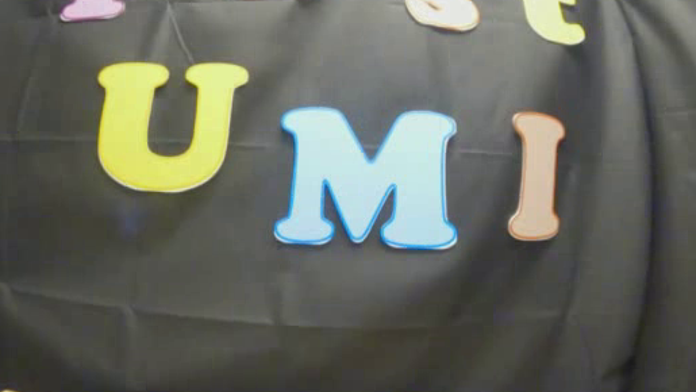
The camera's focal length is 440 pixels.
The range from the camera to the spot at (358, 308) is eight hundred seventy-three millimetres.
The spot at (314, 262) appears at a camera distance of eight hundred eighty-seven millimetres.
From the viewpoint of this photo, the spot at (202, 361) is eight hundred forty-eight millimetres away.
